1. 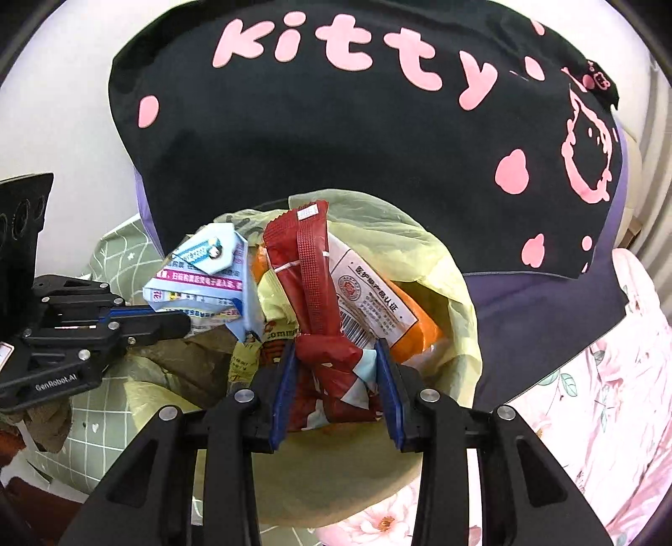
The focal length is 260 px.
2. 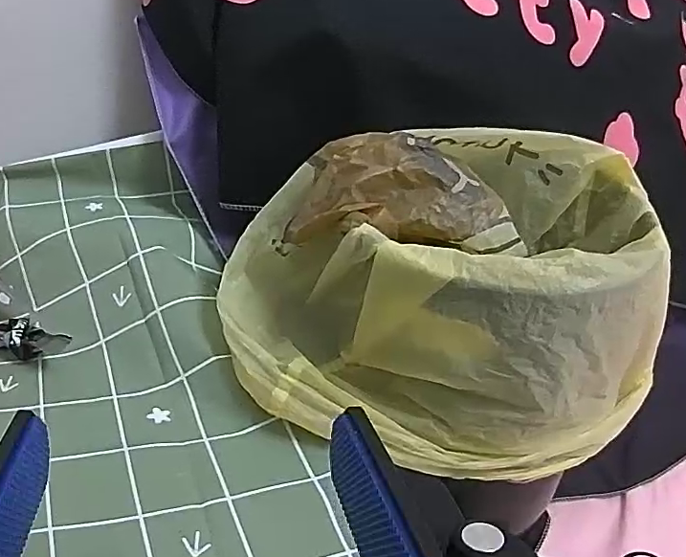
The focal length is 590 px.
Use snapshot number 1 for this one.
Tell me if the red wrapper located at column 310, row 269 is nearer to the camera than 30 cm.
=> Yes
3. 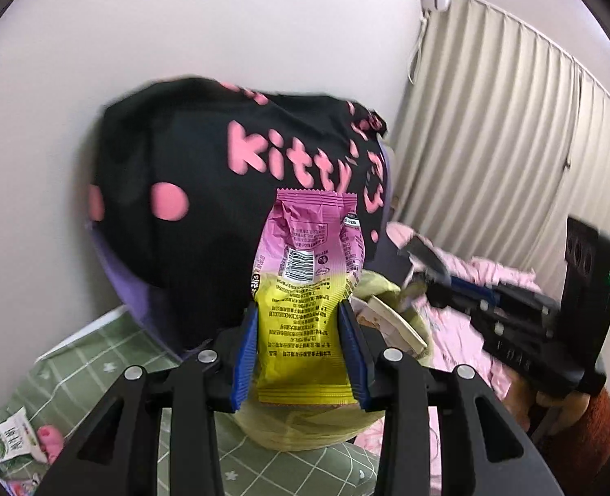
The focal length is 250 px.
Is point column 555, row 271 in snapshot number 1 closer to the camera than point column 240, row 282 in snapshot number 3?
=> No
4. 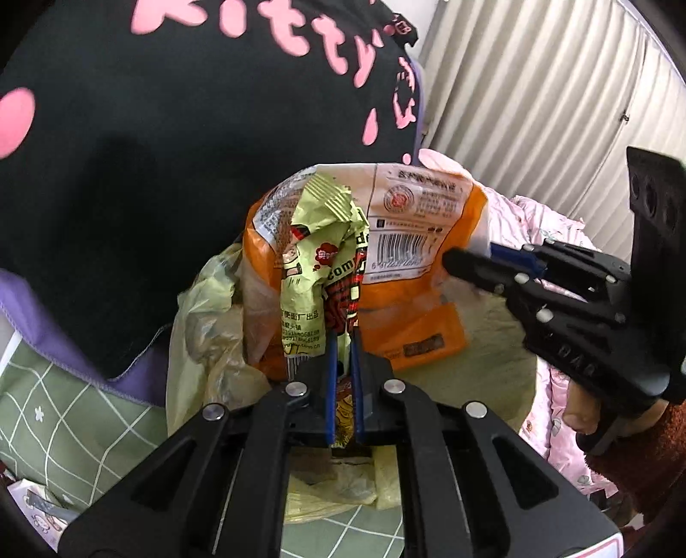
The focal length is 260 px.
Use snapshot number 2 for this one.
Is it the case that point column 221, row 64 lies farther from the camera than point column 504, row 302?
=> Yes
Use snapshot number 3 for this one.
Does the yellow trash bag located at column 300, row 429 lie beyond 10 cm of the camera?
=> Yes
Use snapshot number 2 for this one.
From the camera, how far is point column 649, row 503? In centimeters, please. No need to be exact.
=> About 51 cm
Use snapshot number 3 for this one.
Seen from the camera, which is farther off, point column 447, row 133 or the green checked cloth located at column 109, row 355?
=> Point column 447, row 133
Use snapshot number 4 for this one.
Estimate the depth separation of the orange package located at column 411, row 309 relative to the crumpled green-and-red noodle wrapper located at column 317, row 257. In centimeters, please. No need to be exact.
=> About 7 cm
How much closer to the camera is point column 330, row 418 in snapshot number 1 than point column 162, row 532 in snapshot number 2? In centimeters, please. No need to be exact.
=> 16 cm
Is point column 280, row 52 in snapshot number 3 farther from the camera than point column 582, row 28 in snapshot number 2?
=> No
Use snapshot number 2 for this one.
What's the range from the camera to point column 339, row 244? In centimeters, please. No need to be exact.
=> About 32 cm
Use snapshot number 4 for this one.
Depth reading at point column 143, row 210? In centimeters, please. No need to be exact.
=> About 11 cm
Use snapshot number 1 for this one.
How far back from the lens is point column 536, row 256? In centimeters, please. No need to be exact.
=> About 38 cm
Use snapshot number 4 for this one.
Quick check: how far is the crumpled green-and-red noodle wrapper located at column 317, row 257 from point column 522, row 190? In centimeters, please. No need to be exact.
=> About 203 cm
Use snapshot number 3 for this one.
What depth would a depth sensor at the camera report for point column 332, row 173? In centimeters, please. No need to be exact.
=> About 42 cm
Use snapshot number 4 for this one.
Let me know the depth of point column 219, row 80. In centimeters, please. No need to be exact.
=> About 11 cm
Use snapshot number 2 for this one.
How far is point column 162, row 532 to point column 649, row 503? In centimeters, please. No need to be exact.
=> About 48 cm
